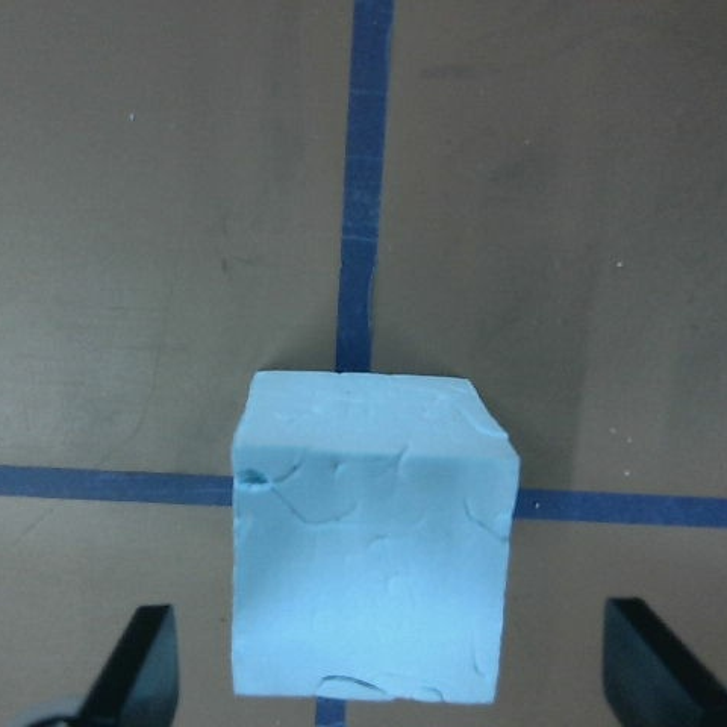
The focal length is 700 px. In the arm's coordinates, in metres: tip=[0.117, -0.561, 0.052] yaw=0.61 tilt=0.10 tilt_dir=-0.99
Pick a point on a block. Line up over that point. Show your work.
Block: at (376, 480)
Spot straight below the gripper: (385, 617)
Error right in the image ≈ -0.002 m
Error up in the image ≈ 0.036 m
Image right, in the arm's axes = (cos(yaw), sin(yaw)) = (cos(0.61), sin(0.61)) = (0.820, 0.573)
Image up, in the arm's axes = (-sin(yaw), cos(yaw)) = (-0.573, 0.820)
Move = error right × image right + error up × image up = -0.002 × (0.820, 0.573) + 0.036 × (-0.573, 0.820) = (-0.022, 0.028) m
Goal = tip + move = (0.117, -0.561) + (-0.022, 0.028) = (0.095, -0.533) m
Length of the move = √((-0.022)² + 0.028²) = 0.036 m
Already lined up (within 0.02 m)? 0.036 ≥ 0.02, so no
